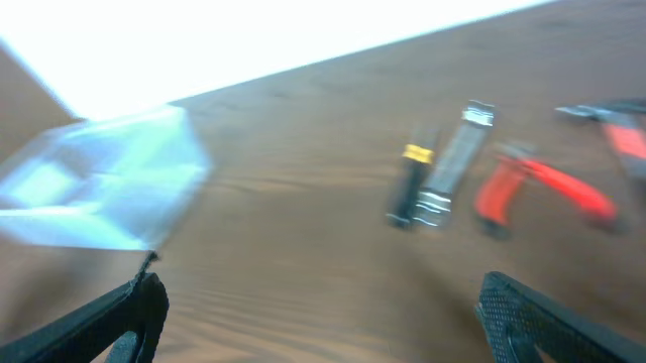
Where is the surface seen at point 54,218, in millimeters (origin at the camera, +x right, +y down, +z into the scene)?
(-308, 44, 375)

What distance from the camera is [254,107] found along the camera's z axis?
0.586 metres

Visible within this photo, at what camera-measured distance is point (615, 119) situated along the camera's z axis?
0.280m

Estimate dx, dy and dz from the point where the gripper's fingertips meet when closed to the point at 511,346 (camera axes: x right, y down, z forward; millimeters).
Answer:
(49, 7, -13)

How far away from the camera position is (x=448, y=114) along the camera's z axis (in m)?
0.371

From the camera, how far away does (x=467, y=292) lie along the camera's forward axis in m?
0.230

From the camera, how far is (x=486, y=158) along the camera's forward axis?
30.6 cm

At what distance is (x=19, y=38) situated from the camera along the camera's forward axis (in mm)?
800

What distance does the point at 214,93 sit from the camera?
0.722m

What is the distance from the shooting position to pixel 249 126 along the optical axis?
0.538m

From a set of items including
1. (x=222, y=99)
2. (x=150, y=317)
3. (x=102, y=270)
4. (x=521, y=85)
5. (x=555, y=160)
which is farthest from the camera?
(x=222, y=99)

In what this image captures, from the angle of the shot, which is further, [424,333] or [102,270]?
[102,270]

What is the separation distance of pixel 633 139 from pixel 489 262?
160 mm

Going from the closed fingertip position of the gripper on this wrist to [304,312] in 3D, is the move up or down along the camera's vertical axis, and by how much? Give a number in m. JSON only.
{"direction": "down", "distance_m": 0.074}

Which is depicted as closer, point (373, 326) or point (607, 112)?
point (373, 326)

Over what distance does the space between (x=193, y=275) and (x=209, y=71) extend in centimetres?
52.3

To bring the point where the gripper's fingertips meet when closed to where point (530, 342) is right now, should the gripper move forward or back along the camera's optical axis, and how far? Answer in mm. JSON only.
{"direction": "back", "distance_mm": 19}

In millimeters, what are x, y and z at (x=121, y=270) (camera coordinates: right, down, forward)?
(-244, 112, 400)

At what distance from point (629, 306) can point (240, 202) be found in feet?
1.166

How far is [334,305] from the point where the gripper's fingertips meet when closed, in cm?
18.1

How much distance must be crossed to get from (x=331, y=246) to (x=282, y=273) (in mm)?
53

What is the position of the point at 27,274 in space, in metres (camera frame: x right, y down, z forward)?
(-0.434, 0.141, 0.481)

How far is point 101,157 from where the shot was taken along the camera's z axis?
1.889ft

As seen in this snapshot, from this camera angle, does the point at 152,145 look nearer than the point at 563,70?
No

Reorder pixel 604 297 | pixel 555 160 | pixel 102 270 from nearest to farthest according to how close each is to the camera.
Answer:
pixel 604 297 < pixel 555 160 < pixel 102 270

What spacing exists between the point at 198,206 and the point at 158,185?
0.056 meters

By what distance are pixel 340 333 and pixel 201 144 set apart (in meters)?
0.423
